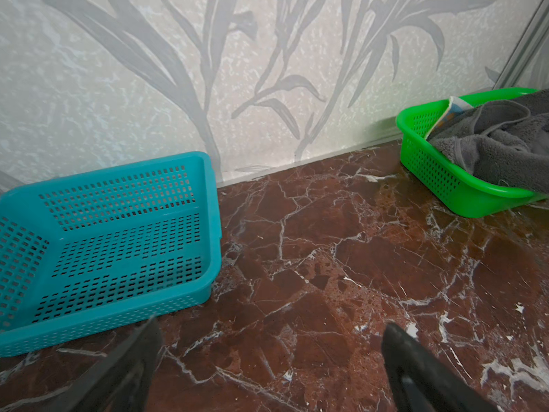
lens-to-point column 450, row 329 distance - 12.4 in
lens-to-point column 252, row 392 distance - 10.9 in
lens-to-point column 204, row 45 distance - 15.1 in
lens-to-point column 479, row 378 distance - 11.0 in
